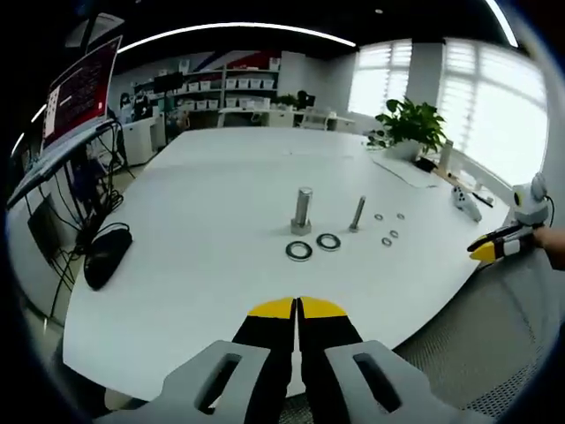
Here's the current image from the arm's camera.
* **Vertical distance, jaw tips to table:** 7.0 centimeters
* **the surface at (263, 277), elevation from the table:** 0.0 centimeters
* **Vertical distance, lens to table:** 18.2 centimeters
